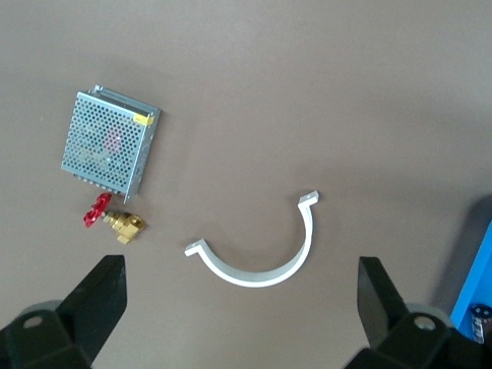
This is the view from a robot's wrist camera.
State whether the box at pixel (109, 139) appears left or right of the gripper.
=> Easy: left.
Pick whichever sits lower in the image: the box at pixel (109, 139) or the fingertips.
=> In the image, the fingertips appear lower than the box at pixel (109, 139).
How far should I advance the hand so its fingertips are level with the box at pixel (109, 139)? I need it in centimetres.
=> Roughly 34.9 cm.
